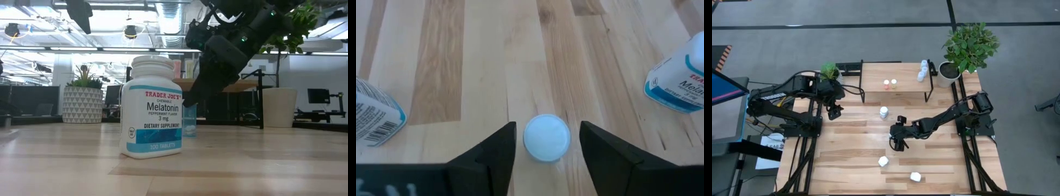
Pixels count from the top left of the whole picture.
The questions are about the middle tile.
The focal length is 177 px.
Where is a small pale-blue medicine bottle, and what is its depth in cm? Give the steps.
Location: (546, 138)
Endpoints: (523, 138), (570, 138)
Span in the image = 570 - 523 = 47 px
Real span ~ 2.6 cm
Depth = focal length * real span / span in the image = 177 * 2.6 / 47 = 9.8 cm
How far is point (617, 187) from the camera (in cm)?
6.7
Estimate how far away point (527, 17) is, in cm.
21.4
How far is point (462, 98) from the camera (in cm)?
17.3
